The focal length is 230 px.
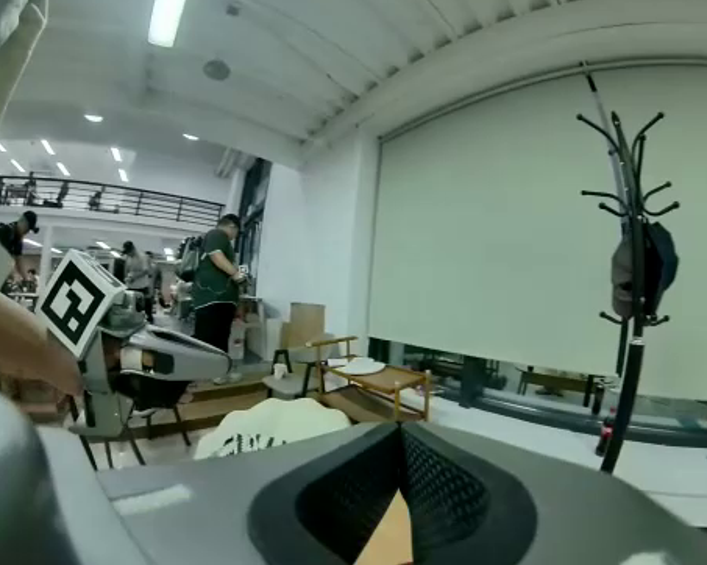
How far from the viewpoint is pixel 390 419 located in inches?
44.79

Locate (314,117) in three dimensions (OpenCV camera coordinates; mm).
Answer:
(-462, -1721, 2274)

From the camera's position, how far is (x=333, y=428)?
1.079 m

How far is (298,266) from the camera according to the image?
8.555 feet

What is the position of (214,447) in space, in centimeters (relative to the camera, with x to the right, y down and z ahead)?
(-76.0, 82.9, 102.7)

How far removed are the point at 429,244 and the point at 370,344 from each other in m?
1.005

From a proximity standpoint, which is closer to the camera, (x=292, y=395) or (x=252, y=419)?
(x=252, y=419)

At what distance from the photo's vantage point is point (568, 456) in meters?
0.648

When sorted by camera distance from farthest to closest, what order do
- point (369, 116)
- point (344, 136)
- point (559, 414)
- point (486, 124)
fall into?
1. point (344, 136)
2. point (369, 116)
3. point (486, 124)
4. point (559, 414)

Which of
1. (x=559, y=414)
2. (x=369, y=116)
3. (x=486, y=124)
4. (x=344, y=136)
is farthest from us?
(x=344, y=136)

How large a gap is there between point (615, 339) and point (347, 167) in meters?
2.298

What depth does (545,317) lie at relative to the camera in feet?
3.146

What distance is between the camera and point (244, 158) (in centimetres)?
603.4

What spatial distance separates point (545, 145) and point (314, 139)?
2.237 m

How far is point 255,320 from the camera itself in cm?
272.7

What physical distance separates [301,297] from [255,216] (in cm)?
340.2

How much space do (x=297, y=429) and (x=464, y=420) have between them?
95.0 cm

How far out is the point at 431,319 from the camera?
4.969 feet

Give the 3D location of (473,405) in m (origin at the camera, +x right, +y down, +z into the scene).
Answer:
(0.754, 0.798, 1.283)

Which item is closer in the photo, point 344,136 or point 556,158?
point 556,158

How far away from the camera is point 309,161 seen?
2692mm

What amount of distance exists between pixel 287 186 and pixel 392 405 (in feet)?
9.500
